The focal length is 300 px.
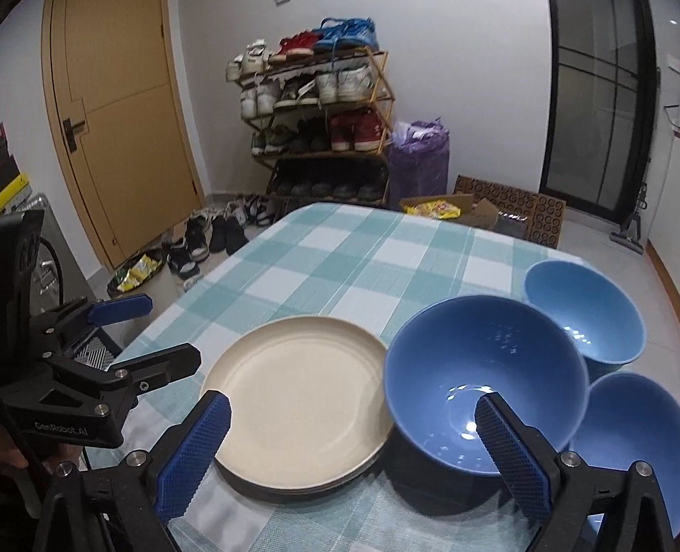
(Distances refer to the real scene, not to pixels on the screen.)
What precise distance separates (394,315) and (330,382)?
0.436ft

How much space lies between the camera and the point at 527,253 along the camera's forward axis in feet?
1.573

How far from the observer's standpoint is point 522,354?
0.246 m

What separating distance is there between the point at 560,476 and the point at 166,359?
17.3cm

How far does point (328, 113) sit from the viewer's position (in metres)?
1.143

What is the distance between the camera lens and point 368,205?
1262 mm

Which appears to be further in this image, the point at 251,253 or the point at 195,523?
the point at 251,253

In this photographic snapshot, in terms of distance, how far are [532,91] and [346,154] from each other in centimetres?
81.7

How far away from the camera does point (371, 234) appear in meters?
0.567

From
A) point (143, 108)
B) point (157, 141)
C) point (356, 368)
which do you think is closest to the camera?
point (356, 368)

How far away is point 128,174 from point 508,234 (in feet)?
7.109

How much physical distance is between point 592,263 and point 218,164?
2438 millimetres

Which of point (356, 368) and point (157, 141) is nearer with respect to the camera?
point (356, 368)

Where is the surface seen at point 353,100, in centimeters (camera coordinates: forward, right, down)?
(99.3, 4.3, -65.9)

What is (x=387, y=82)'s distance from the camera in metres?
1.048

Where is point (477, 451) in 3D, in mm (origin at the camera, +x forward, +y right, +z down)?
(211, 120, 151)

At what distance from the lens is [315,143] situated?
3.975ft

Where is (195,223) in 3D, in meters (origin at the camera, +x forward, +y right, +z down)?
(1.649, -0.862, -0.330)

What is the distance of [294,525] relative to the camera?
7.40 inches

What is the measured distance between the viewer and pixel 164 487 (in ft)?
0.179

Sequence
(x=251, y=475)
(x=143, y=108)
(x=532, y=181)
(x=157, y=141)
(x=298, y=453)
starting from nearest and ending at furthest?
(x=251, y=475) → (x=298, y=453) → (x=532, y=181) → (x=143, y=108) → (x=157, y=141)

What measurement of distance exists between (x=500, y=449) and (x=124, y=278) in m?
1.193

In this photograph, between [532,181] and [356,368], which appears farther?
[532,181]
